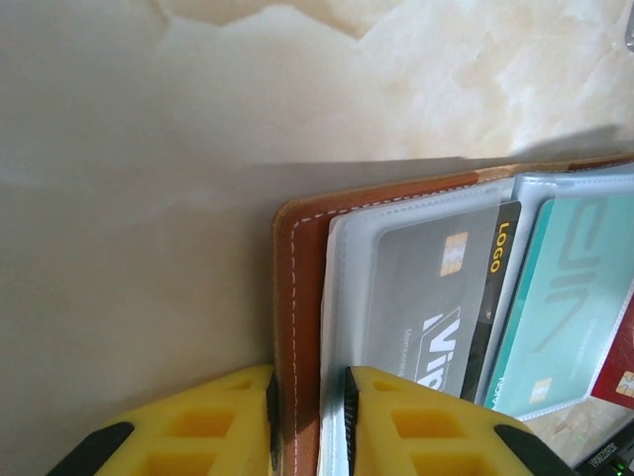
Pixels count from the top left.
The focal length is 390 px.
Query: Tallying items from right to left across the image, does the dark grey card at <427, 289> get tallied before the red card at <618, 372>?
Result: no
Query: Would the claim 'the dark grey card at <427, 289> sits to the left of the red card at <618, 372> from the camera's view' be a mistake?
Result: no
